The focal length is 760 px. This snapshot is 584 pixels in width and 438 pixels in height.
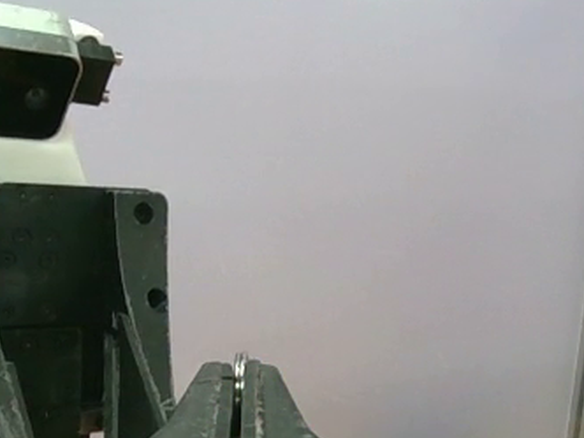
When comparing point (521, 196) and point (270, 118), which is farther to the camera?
point (521, 196)

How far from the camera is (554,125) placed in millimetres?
898

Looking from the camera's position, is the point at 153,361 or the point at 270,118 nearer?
the point at 153,361

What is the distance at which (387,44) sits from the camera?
2.622ft

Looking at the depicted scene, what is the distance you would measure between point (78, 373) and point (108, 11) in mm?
493

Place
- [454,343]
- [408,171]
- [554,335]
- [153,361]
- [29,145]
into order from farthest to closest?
[554,335] → [454,343] → [408,171] → [29,145] → [153,361]

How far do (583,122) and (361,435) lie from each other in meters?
0.444

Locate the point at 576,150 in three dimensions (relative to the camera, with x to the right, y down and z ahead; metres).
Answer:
(0.329, -0.077, 0.916)

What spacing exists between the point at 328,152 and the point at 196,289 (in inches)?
7.68

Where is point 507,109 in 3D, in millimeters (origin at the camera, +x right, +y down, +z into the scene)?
(236, -118, 869)

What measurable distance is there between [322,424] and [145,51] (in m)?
0.439

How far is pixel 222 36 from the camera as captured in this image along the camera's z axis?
0.729 meters

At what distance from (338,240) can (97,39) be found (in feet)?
1.852

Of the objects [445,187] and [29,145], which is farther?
[445,187]

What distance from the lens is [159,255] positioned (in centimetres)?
26.4

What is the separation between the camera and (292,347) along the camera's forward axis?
0.806 m

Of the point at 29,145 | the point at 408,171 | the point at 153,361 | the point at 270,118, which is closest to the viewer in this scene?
the point at 153,361

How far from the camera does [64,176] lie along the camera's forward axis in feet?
0.911

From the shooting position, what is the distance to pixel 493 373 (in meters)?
0.918

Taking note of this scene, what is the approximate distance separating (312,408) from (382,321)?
4.93 inches

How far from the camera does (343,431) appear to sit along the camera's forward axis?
84.6 centimetres

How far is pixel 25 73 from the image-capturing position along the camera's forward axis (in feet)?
0.814

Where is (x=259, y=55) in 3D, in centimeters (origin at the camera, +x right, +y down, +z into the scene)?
(-3.3, -15.6, 74.7)
